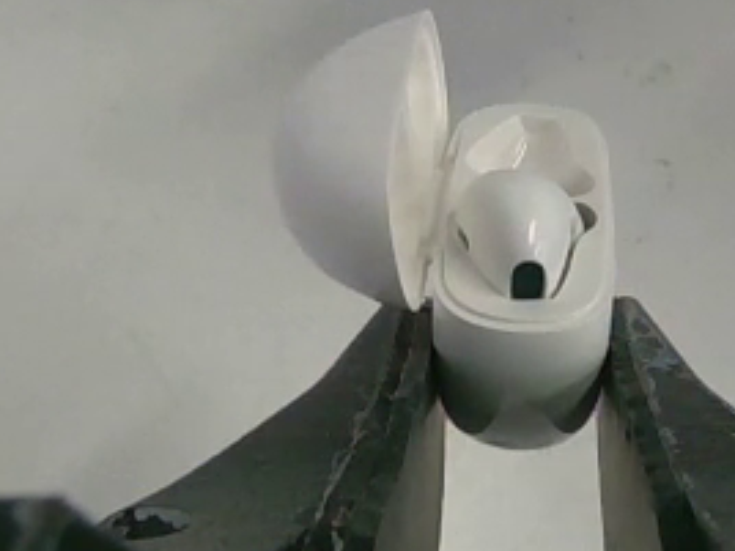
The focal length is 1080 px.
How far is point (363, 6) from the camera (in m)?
0.348
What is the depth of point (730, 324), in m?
0.339
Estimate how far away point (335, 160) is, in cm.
11.7
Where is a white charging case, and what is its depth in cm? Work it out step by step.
Position in the image: (371, 165)
Opposite edges: (332, 53), (602, 361)
Apparent span = √((602 − 332)² + (361 − 53)²) = 410 px
True span ≈ 4.5 cm
Distance from the camera = focal length × true span / apparent span = 1080 × 4.5 / 410 = 11.9 cm
